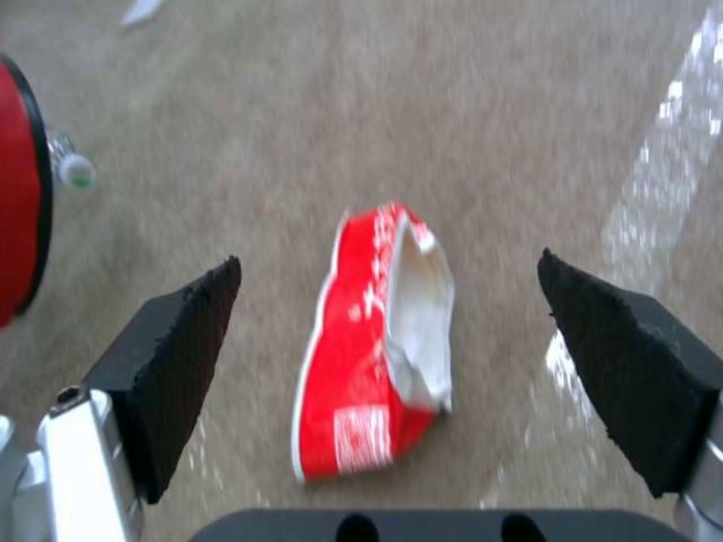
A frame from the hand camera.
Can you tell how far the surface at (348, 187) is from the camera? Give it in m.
It's roughly 0.37m from the lens.

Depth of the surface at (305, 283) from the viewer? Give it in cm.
Estimated at 32cm.

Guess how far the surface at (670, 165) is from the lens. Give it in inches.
Somewhere near 11in.

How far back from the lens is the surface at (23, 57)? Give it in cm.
I'd say 85cm.

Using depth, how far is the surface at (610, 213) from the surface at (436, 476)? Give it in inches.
Best guess: 8in.

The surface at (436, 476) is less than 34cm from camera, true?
yes

